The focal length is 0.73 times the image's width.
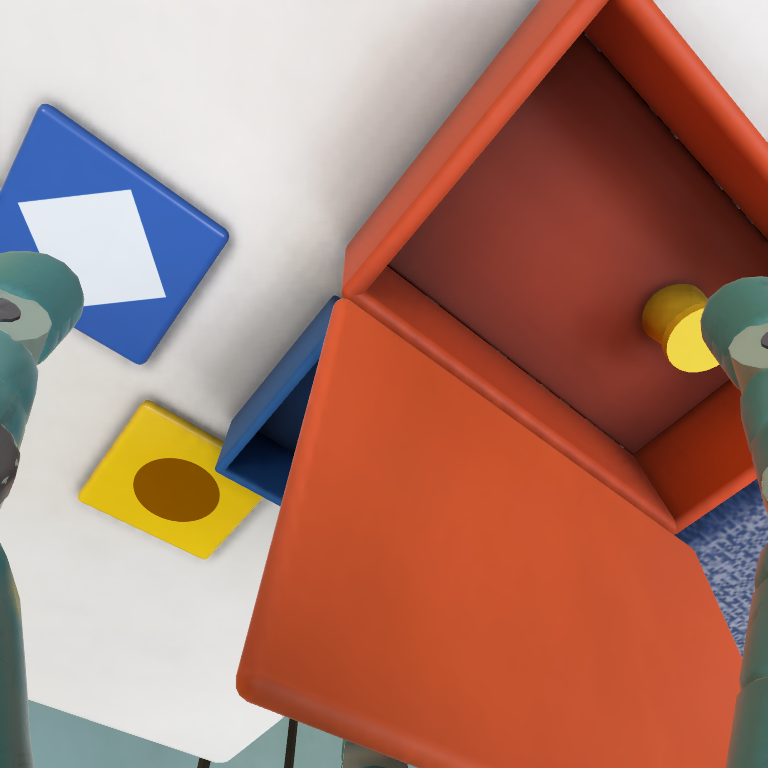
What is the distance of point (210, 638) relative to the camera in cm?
42.6

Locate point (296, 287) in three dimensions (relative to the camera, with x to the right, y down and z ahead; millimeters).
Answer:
(-44, -48, 283)

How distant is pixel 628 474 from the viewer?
299 mm

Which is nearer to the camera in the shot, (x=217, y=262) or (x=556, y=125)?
(x=556, y=125)

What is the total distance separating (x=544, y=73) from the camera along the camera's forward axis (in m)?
0.185

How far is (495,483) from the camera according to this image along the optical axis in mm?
197

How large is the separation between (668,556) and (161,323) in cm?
26.5

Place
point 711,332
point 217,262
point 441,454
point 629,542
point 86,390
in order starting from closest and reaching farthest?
point 711,332
point 441,454
point 629,542
point 217,262
point 86,390

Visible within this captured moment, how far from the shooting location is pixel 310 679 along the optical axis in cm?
10.7

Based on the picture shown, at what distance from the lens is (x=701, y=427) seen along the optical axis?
313 mm

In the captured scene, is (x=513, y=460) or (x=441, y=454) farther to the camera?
(x=513, y=460)

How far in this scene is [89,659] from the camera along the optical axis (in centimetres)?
43.5

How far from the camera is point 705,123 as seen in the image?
204 mm

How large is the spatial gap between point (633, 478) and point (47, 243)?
311 mm

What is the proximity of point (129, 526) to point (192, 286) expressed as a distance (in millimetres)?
180

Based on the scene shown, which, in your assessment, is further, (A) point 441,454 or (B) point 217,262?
(B) point 217,262

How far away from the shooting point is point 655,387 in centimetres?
31.5

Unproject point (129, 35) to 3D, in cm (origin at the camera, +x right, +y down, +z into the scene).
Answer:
(-10.1, -13.9, 22.6)

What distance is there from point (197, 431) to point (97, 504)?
8.6cm

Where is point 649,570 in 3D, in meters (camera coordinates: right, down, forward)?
(0.110, 0.077, 0.235)

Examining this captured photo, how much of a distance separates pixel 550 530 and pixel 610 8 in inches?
6.90

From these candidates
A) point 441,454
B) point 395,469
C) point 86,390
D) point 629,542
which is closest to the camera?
point 395,469

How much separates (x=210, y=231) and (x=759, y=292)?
22.1 cm
